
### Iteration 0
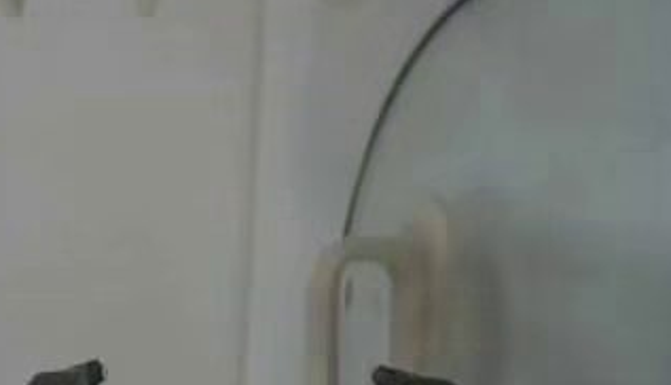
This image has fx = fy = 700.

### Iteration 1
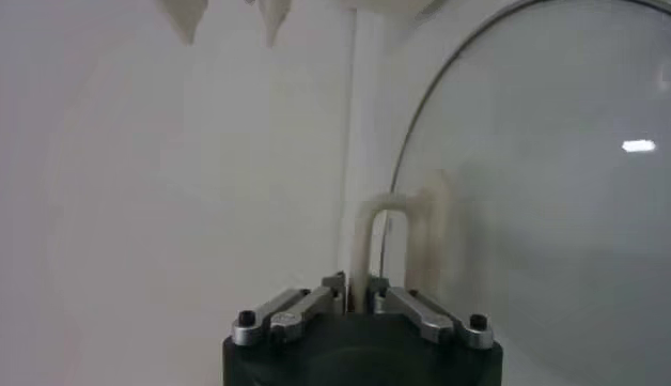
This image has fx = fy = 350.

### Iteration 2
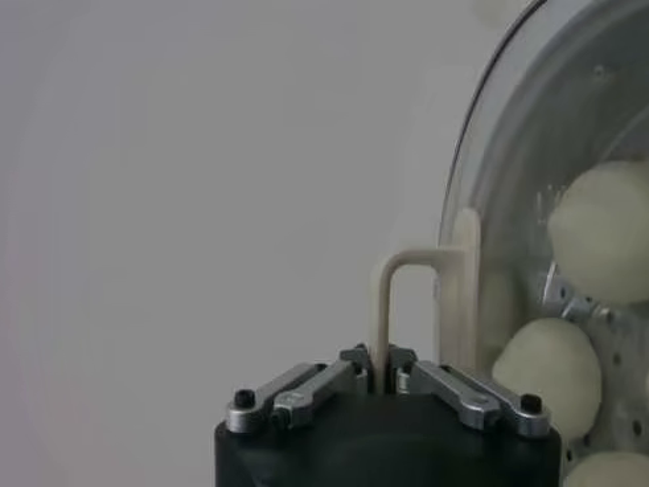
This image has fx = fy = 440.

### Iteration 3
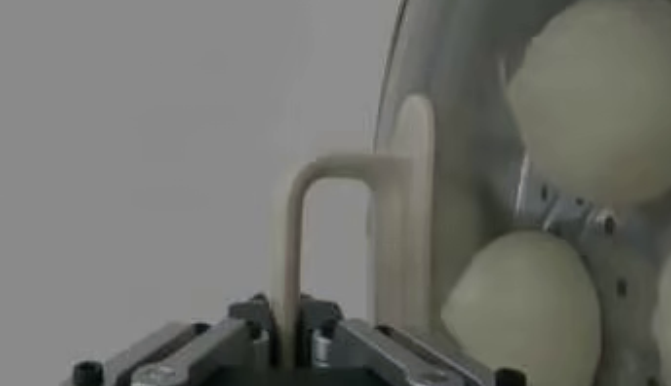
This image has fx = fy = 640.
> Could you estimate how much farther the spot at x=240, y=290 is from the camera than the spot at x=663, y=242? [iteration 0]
Roughly 15.4 inches.
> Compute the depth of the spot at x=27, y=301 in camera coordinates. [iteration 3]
The camera is 17.8 inches from the spot at x=27, y=301.
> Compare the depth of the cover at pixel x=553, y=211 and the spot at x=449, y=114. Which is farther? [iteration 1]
Farther: the spot at x=449, y=114
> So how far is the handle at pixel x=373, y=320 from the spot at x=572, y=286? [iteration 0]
Approximately 5.5 inches.
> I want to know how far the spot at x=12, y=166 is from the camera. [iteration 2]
Close to 18.9 inches.
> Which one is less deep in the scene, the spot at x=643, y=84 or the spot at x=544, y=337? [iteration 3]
The spot at x=643, y=84 is the nearer one.
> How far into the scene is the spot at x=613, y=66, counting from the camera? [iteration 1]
Close to 5.3 inches.
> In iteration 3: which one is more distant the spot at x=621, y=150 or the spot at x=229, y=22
The spot at x=229, y=22 is further.
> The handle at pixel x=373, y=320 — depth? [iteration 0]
It's roughly 14.1 inches from the lens.
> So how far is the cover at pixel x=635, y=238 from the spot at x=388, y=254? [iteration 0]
Best guess: 5.2 inches.
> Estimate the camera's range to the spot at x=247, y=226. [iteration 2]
Estimated at 18.9 inches.
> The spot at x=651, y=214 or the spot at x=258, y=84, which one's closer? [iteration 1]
Pretty sure it's the spot at x=651, y=214.
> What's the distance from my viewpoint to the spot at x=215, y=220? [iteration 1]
20.6 inches, roughly.
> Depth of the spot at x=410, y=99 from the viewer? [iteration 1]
Estimated at 12.8 inches.
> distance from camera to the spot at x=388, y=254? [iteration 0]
Approximately 13.0 inches.
